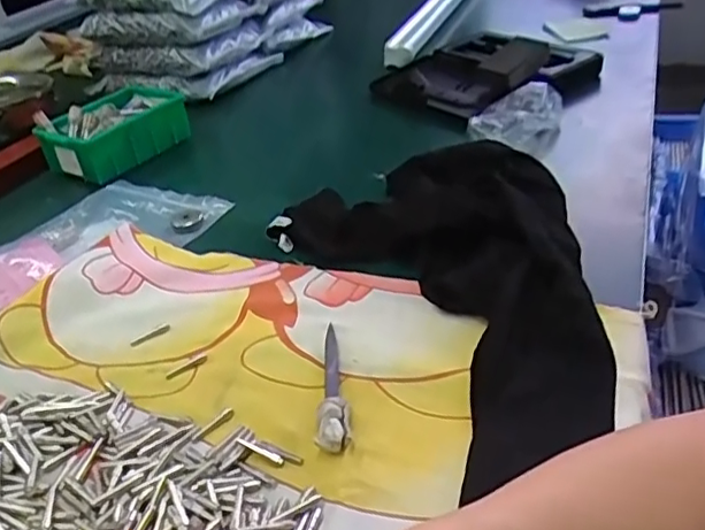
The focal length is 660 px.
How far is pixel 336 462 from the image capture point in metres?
0.357

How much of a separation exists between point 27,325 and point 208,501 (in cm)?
22.4

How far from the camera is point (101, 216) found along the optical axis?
60.9 centimetres

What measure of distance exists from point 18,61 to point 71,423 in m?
0.855

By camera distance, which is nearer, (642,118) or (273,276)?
(273,276)

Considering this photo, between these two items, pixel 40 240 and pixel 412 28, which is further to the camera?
pixel 412 28

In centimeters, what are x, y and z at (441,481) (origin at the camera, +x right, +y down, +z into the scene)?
(4.6, 11.3, 34.7)

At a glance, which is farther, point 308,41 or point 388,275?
point 308,41

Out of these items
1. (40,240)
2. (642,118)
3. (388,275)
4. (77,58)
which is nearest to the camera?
(388,275)

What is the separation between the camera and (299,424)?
14.93 inches

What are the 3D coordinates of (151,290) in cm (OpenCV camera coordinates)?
(-15.5, 1.9, 50.8)

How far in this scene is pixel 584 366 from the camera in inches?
14.85

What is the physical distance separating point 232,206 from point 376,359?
10.72 inches

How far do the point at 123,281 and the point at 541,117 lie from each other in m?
0.425

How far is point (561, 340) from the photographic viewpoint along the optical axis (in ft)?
1.305

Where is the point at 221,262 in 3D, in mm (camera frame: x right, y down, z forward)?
(-106, -2, 533)

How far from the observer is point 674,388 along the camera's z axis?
3.352 ft

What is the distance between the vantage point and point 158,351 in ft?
1.489

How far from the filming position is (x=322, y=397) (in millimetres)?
388

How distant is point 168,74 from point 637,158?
0.569m

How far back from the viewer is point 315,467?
14.01 inches

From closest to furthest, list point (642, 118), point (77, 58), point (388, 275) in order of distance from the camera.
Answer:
point (388, 275) < point (642, 118) < point (77, 58)

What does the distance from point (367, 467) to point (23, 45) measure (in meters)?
0.971
